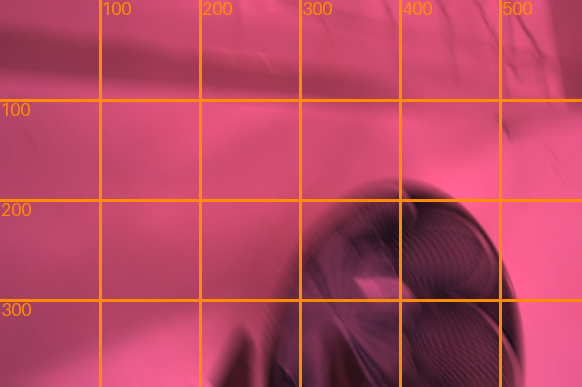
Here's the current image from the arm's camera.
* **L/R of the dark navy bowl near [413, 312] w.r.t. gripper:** Right
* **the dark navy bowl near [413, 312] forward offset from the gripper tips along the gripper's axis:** 5.4 centimetres
